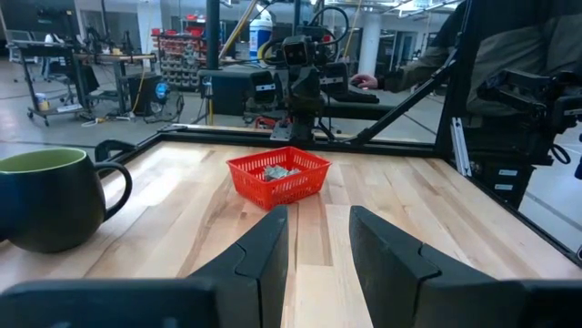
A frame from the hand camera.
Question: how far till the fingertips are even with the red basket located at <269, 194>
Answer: 11.4 inches along the approach axis.

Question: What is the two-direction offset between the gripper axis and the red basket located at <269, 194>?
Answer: Go 1.8 inches to the left and 5.0 inches down.

